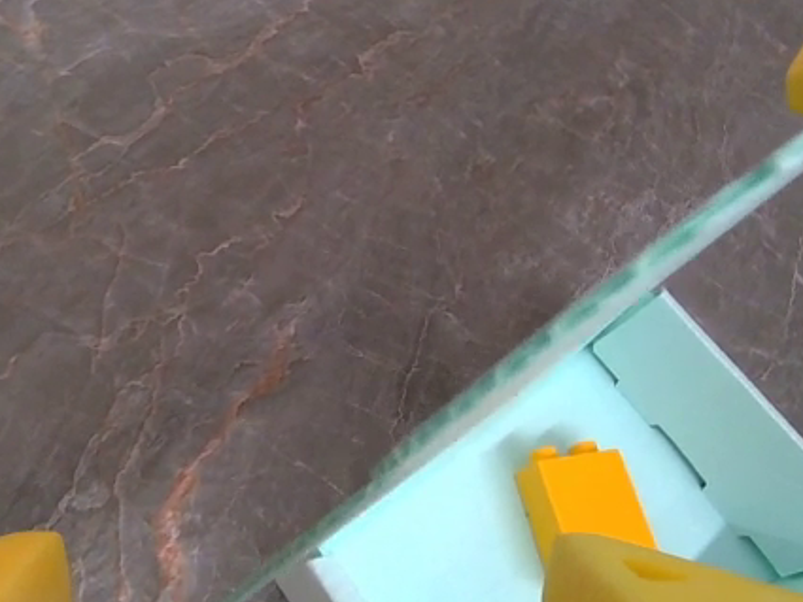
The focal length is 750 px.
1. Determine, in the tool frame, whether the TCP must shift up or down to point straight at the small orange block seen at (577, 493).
down
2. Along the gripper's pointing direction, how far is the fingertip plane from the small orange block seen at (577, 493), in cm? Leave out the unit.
11.2
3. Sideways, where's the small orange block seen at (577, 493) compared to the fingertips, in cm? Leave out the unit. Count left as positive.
-8.4
